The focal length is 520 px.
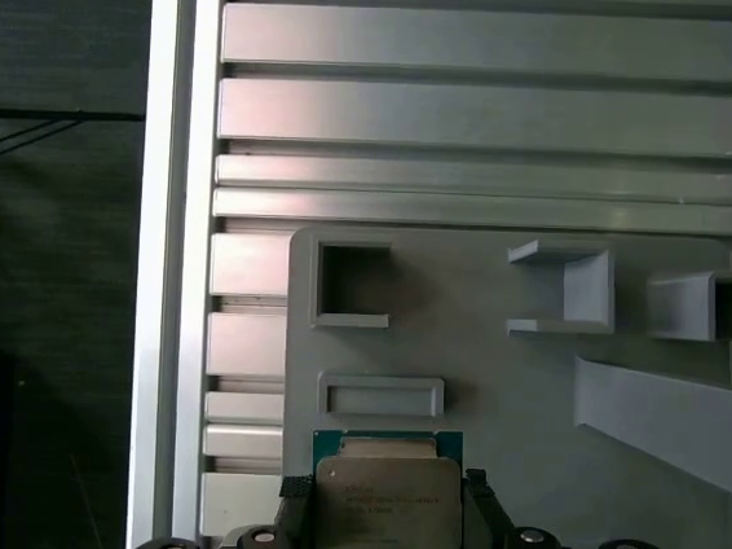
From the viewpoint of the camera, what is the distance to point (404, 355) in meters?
0.249

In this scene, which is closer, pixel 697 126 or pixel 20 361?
pixel 697 126

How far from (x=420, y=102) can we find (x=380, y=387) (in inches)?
5.67

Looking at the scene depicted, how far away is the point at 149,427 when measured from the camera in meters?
0.251

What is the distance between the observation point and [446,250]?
9.98 inches

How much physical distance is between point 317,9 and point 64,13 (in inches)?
47.70

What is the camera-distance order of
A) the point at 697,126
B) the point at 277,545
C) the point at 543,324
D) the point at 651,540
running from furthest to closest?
the point at 697,126 → the point at 651,540 → the point at 543,324 → the point at 277,545

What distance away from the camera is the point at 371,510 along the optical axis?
145mm

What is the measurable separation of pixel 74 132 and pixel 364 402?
117.6cm

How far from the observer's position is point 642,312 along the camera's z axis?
0.253 metres

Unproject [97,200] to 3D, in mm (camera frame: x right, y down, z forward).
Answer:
(-596, -165, 1127)

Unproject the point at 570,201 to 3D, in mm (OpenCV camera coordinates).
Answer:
(104, -37, 263)

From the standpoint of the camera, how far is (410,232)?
254mm

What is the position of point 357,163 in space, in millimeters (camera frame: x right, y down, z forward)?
(-4, -56, 263)

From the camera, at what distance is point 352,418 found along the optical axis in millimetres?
243

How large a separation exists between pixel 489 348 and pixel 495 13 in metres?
0.172

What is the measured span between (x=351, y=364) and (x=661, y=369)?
0.152 metres

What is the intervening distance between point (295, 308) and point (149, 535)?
13.4 centimetres

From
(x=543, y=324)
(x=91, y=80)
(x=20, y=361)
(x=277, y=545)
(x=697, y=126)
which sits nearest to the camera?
(x=277, y=545)

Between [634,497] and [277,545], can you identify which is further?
[634,497]

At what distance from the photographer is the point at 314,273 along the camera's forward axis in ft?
0.692

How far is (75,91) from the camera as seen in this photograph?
1.153 metres

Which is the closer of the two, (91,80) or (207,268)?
(207,268)
